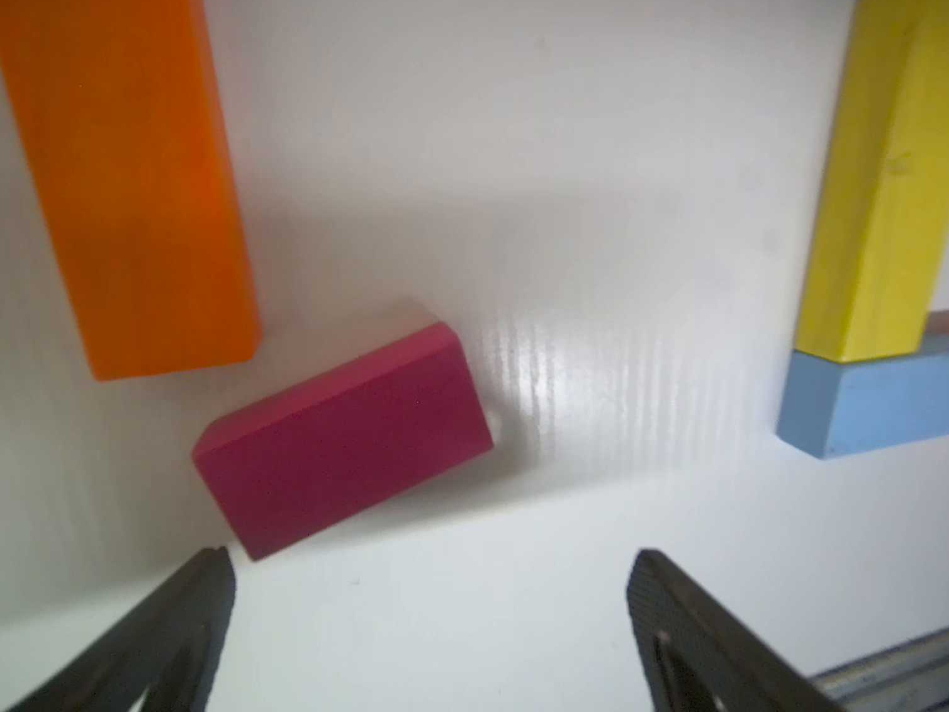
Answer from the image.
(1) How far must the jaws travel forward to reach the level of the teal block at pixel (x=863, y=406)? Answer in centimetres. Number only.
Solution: 3.8
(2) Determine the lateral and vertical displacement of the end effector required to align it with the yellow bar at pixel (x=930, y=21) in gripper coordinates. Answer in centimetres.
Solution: right 11.5 / up 10.4
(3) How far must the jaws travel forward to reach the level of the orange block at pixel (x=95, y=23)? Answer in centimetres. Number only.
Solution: 1.8
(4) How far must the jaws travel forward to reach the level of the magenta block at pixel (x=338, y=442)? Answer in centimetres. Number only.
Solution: 0.9
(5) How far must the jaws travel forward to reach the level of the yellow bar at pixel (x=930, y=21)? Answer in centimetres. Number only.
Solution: 5.5
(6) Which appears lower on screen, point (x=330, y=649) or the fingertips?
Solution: point (x=330, y=649)
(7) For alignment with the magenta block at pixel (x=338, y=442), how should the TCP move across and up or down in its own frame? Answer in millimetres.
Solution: left 20 / up 27
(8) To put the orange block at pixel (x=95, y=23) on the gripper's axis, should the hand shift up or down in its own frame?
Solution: up
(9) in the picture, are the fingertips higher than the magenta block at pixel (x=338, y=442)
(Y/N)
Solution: N
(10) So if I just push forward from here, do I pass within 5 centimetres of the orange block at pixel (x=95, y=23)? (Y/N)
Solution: N
